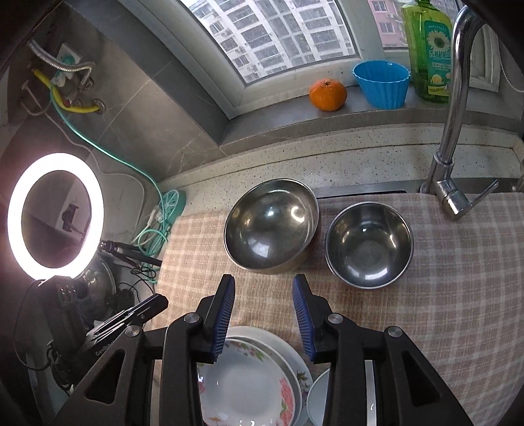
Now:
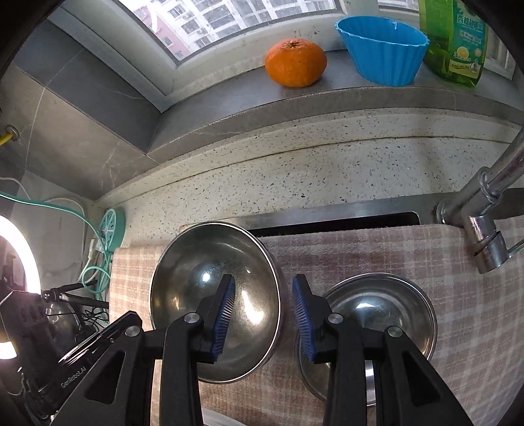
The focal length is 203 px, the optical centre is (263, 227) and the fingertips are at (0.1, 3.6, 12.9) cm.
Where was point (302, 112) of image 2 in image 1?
[332, 127]
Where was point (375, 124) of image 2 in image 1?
[379, 135]
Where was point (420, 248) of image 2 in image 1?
[404, 205]
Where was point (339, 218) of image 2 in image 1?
[354, 193]
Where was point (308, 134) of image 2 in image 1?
[335, 142]
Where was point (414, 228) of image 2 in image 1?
[400, 194]
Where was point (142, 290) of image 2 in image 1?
[202, 243]
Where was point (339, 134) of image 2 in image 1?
[355, 143]
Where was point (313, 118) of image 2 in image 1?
[338, 131]
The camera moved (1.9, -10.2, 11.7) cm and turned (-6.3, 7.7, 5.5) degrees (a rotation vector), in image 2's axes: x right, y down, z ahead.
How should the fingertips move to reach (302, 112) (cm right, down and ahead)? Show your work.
Match in image 1: (332, 127)
Lens distortion: too large to triangulate
Depth by eye ≈ 22.4 cm
Right of the camera ≈ 5.0 cm
Down from the camera ≈ -14.6 cm
From the fingertips = (right, down, depth) - fingertips = (5.0, -14.6, 22.4) - (0.1, 3.6, 12.9) = (4.9, -18.2, 9.5) cm
Between the fingers? no
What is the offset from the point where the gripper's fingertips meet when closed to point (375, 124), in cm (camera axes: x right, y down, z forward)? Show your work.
Match in image 1: (379, 135)
Lens distortion: too large to triangulate
Depth by eye ≈ 21.2 cm
Right of the camera ≈ 14.9 cm
Down from the camera ≈ -13.6 cm
From the fingertips = (right, down, depth) - fingertips = (14.9, -13.6, 21.2) - (0.1, 3.6, 12.9) = (14.8, -17.2, 8.3) cm
Between the fingers? no
